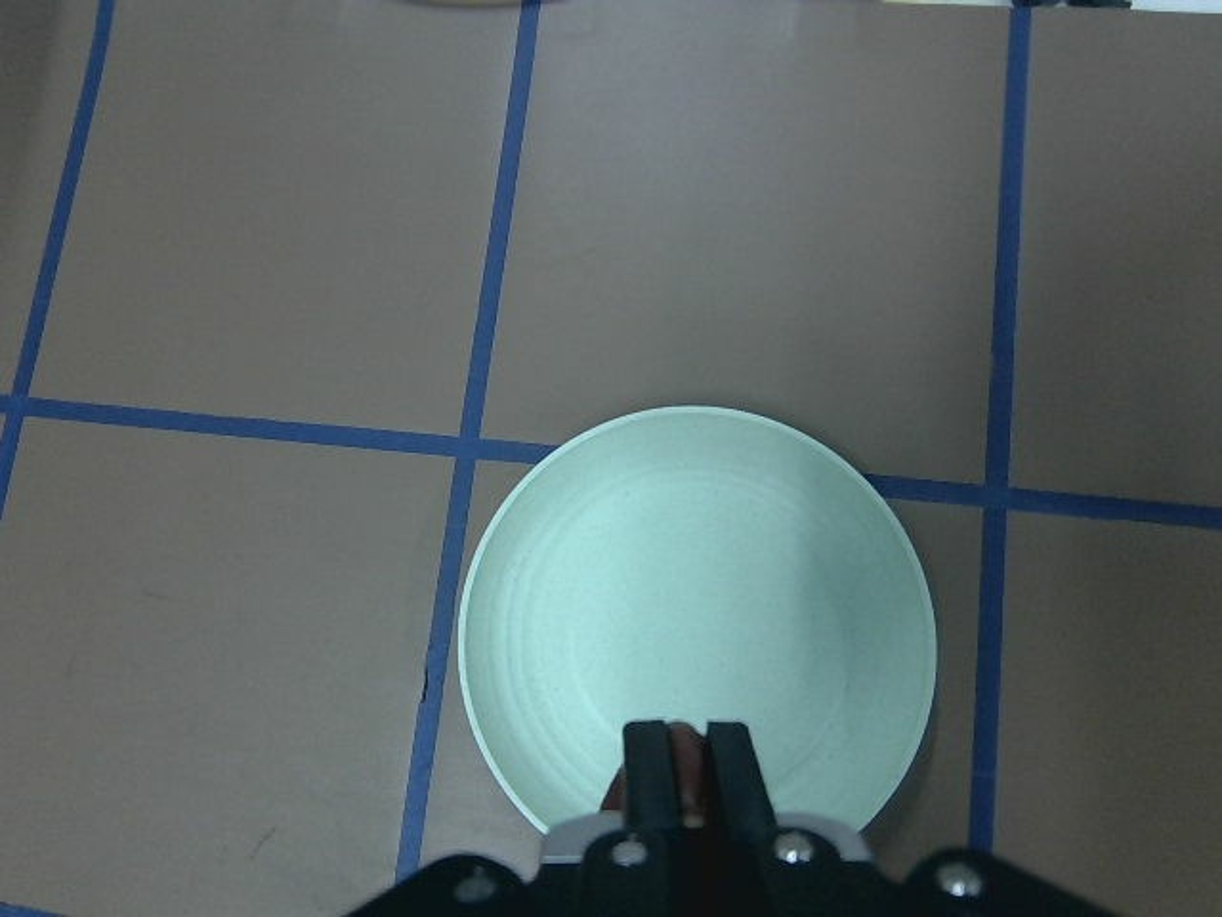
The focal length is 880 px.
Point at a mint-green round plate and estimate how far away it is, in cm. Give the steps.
Pixel: (694, 564)
Edges: (460, 618), (932, 616)
Span in the image = sqrt((932 - 460)^2 + (618 - 616)^2) = 472 px
Real span ≈ 19.9 cm
Depth = focal length * real span / span in the image = 880 * 19.9 / 472 = 37.1 cm
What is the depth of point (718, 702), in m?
0.39
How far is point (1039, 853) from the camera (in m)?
0.36
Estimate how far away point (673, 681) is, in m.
0.39
